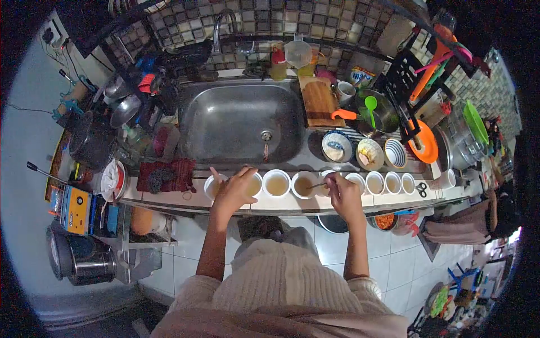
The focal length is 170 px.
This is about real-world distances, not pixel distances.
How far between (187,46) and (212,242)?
0.75 m

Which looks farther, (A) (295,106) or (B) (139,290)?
(B) (139,290)

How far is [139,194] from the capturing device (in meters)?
0.51

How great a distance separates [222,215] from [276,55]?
0.61 meters

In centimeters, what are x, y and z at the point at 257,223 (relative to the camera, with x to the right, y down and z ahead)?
(-4.9, 39.4, 135.0)

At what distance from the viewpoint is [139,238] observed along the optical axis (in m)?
0.89

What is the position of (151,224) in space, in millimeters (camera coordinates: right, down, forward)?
(-814, 363, 1028)

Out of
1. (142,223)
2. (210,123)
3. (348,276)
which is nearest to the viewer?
(348,276)

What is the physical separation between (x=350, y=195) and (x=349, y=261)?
0.17m

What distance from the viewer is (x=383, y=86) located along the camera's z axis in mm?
525

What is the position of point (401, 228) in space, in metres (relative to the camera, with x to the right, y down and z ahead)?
(1.282, 0.503, 1.155)

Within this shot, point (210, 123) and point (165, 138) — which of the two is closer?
point (165, 138)

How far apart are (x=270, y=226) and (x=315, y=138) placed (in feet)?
3.09

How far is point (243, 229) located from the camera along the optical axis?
1.33 m

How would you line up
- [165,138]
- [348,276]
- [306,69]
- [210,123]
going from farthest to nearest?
[210,123] > [306,69] > [165,138] > [348,276]

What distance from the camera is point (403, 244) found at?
1.14 m

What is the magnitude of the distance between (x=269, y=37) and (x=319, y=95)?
0.30 metres

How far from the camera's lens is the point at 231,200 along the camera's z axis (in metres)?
0.35

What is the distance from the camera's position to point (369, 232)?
1.26m

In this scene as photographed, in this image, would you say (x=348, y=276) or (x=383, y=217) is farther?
(x=383, y=217)

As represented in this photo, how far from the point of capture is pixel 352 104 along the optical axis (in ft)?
1.80

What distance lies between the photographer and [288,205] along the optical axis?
495 mm

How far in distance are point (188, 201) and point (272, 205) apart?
26.6 cm
